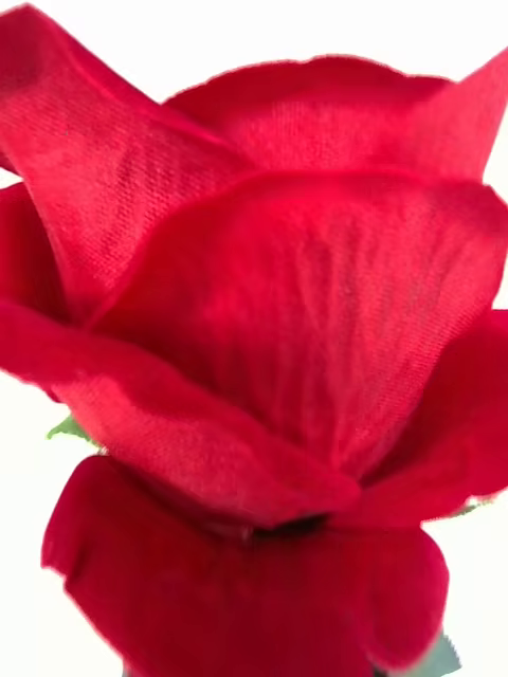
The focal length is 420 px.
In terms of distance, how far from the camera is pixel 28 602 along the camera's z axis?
0.144m

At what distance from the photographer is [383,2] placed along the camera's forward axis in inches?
3.02

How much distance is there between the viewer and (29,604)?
0.474 ft
